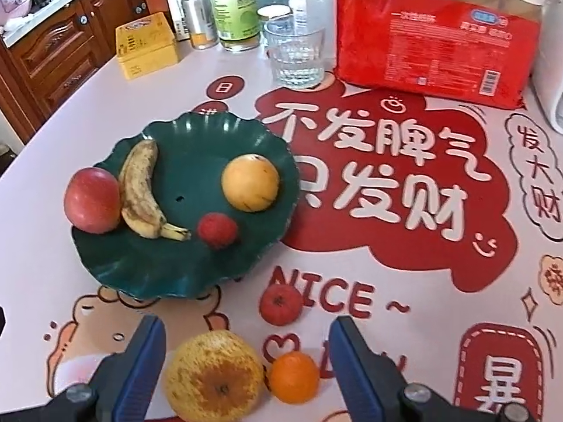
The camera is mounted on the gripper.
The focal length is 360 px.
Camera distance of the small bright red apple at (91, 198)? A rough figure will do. 31cm
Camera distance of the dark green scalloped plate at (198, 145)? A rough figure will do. 41cm
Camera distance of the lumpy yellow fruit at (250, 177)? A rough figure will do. 32cm
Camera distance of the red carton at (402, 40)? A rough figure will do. 37cm
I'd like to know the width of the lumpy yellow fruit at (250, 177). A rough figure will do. 5cm
